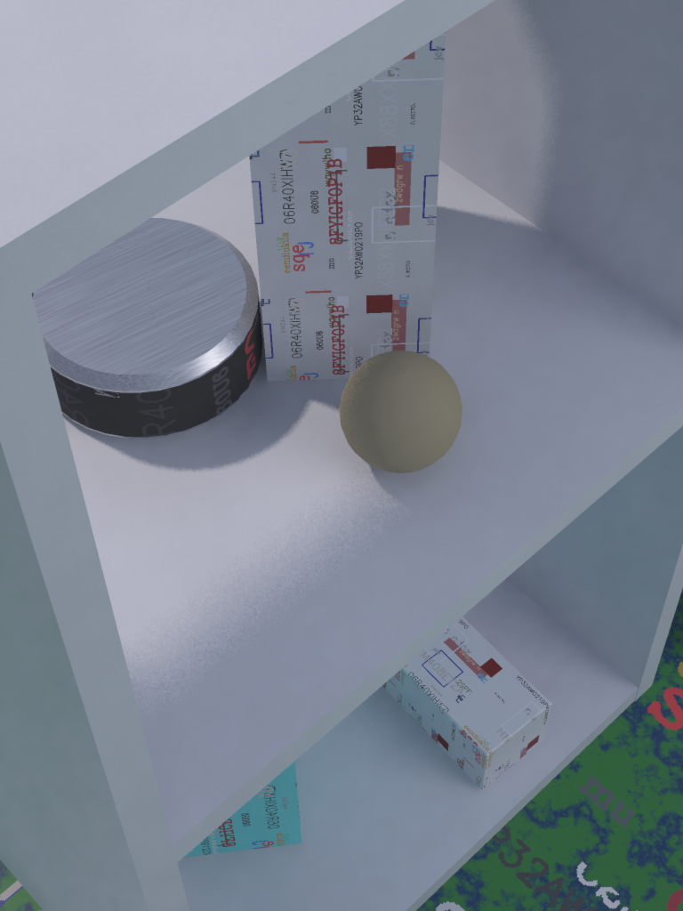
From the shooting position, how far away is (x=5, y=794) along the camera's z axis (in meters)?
0.573

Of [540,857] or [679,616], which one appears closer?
[540,857]

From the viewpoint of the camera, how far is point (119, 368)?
523mm

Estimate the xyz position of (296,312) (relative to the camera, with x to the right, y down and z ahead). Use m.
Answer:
(-0.016, -0.050, 0.534)

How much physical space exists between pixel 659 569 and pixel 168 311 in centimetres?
27.7

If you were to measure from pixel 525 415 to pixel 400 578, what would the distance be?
0.084m

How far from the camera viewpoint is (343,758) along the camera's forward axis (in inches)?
29.54

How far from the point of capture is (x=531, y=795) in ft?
2.446

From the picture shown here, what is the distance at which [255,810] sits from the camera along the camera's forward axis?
0.687 meters

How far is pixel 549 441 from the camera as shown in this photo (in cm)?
54.6

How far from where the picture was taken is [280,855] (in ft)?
2.364

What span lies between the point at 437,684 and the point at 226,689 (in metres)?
0.260

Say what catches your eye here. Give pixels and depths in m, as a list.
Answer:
- ball (400, 411): 0.506 m

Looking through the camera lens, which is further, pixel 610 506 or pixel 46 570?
pixel 610 506

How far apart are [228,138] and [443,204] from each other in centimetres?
35.3

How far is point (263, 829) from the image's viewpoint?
2.313ft

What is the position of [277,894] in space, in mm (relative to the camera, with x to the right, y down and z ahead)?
(-30, 206, 709)

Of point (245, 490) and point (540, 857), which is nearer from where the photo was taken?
point (245, 490)
